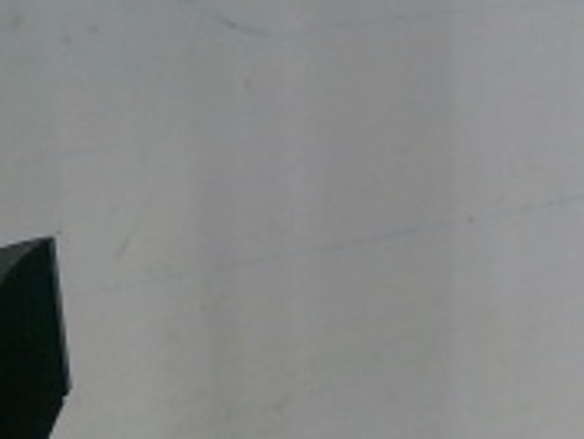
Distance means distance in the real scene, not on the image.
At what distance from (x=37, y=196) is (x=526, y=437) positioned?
0.206 metres

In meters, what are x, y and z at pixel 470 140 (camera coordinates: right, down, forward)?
(0.062, -0.028, 0.255)

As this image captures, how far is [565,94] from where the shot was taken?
10.27 inches

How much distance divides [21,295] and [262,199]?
0.496ft

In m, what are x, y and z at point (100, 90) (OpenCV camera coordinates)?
(-0.058, -0.039, 0.218)

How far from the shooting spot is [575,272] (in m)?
0.277

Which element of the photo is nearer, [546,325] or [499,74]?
[499,74]

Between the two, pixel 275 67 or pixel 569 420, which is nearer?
pixel 275 67

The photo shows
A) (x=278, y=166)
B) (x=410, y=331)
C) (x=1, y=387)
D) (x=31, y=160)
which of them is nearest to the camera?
(x=1, y=387)

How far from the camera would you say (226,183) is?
234mm

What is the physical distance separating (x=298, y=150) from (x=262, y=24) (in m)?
0.042

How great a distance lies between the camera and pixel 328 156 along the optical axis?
0.241m

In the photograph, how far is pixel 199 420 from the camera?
0.248 metres

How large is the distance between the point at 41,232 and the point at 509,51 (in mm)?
168

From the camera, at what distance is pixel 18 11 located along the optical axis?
0.680 ft

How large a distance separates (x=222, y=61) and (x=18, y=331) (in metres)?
0.153

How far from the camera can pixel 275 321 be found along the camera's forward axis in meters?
0.248

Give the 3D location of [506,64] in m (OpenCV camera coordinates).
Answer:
(0.074, -0.054, 0.252)

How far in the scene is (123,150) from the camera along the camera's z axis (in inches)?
8.79

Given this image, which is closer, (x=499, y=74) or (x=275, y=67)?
(x=275, y=67)

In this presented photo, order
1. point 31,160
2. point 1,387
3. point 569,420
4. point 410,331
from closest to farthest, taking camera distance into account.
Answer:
1. point 1,387
2. point 31,160
3. point 410,331
4. point 569,420

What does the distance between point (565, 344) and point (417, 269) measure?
7.4 cm

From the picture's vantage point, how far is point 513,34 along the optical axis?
0.823ft
